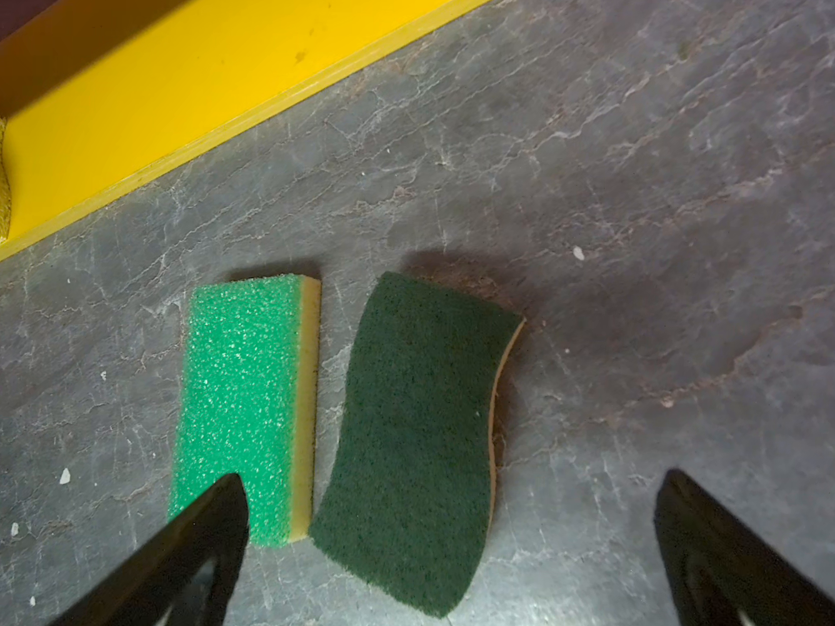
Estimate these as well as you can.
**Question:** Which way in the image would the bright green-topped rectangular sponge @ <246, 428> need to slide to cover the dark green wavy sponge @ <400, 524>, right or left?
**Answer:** Right

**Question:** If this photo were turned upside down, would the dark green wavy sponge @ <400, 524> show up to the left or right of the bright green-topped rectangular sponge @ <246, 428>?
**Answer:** Left

